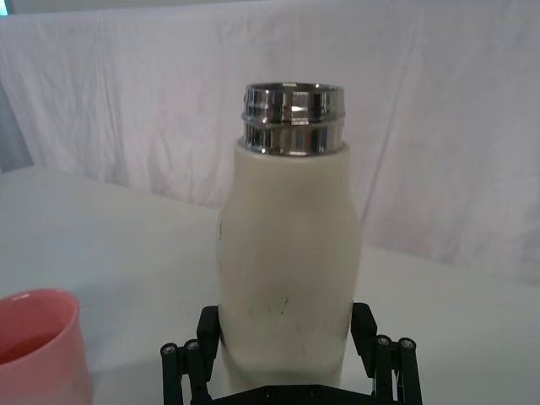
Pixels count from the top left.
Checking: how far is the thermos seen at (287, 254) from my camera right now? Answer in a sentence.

It's 13.5 cm away.

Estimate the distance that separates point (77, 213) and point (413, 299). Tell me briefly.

Best guess: 51.6 cm.

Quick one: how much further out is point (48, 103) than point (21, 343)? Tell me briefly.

51.9 cm behind.

